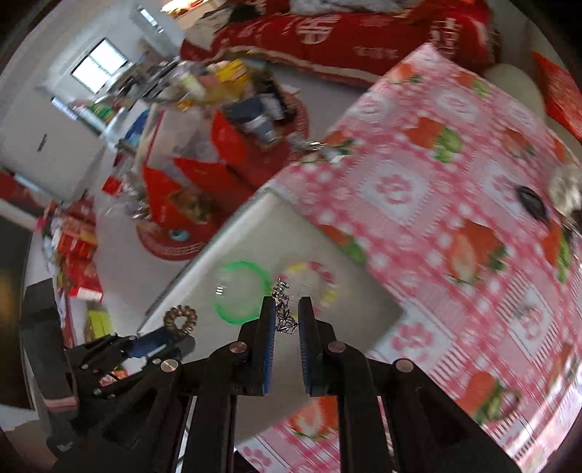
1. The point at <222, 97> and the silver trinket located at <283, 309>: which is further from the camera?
Of the point at <222, 97> and the silver trinket located at <283, 309>, the camera is farther from the point at <222, 97>.
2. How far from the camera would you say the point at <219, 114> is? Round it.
The point at <219, 114> appears at a camera distance of 45 centimetres.
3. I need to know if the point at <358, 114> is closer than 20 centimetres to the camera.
No.
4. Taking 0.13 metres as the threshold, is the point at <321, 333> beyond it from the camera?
No.
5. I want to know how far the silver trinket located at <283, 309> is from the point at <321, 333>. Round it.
The actual distance between the silver trinket located at <283, 309> and the point at <321, 333> is close to 4 centimetres.
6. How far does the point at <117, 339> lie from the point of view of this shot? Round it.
In this image, the depth of the point at <117, 339> is roughly 17 centimetres.
